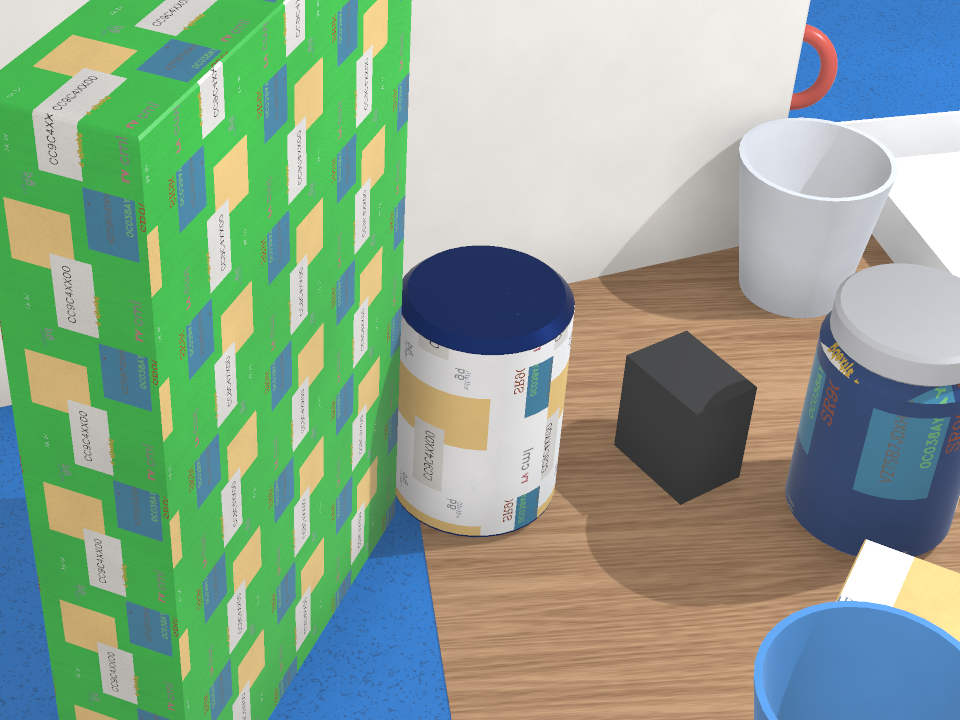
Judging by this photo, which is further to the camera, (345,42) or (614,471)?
(614,471)

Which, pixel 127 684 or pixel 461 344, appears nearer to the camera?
pixel 127 684

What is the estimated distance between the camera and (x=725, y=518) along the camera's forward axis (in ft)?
2.525

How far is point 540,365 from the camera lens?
0.696 metres

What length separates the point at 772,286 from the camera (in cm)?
88.2

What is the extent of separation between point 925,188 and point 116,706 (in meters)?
0.599

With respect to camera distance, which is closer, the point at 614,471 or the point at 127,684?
the point at 127,684

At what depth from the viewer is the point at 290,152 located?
1.760 feet

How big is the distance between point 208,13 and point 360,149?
0.110m

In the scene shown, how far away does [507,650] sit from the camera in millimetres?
700

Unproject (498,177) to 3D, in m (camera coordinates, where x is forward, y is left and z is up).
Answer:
(0.843, -0.009, 0.090)

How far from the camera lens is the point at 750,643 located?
0.711 metres

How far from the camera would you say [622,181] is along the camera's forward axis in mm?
878

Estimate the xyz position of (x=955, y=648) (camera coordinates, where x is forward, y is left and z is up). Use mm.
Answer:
(607, -169, -102)

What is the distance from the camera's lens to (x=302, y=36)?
521 millimetres

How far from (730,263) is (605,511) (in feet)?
0.706

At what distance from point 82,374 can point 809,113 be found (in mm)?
668
